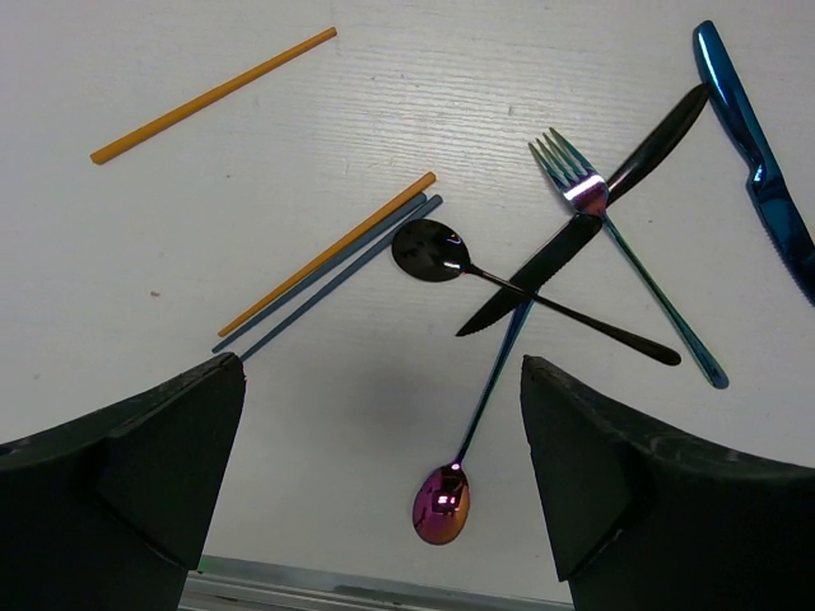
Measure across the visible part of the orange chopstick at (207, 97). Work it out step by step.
Real span ≈ 18.9 cm
Edge pixels: (93, 160), (334, 28)
Apparent span = √((334 − 93)² + (160 − 28)²) = 275 px
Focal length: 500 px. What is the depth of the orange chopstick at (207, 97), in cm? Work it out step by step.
Depth = focal length × real span / apparent span = 500 × 18.9 / 275 = 34.4 cm
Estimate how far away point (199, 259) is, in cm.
35.3
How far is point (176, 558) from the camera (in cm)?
10.6
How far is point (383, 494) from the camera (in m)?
0.373
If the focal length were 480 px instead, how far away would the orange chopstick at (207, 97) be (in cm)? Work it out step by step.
Depth = focal length × real span / apparent span = 480 × 18.9 / 275 = 33.0 cm
